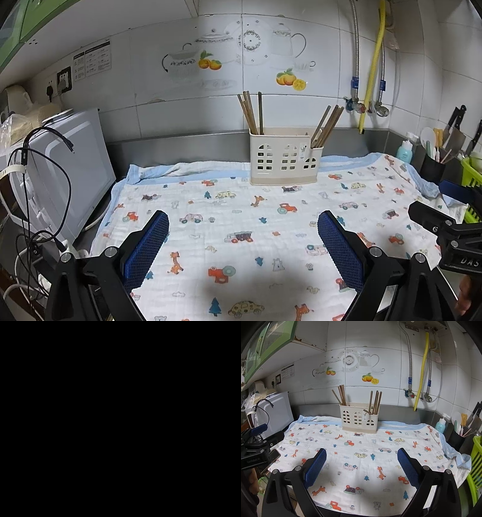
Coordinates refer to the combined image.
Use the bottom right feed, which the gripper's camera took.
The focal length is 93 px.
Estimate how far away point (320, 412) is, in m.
0.59
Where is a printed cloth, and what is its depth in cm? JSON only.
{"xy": [361, 456], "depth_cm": 34.6}
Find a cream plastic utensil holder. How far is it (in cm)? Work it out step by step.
Pixel: (359, 419)
Edges: (341, 416), (377, 418)
Size in the image = √((377 - 341)² + (418 - 416)²) = 36 px
Actual size ≈ 18.8 cm
Distance = focal length × actual size / size in the image = 93 × 18.8 / 36 = 48.6 cm
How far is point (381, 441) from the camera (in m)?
0.43
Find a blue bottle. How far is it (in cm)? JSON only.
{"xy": [440, 425], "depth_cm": 39.6}
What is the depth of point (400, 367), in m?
0.44
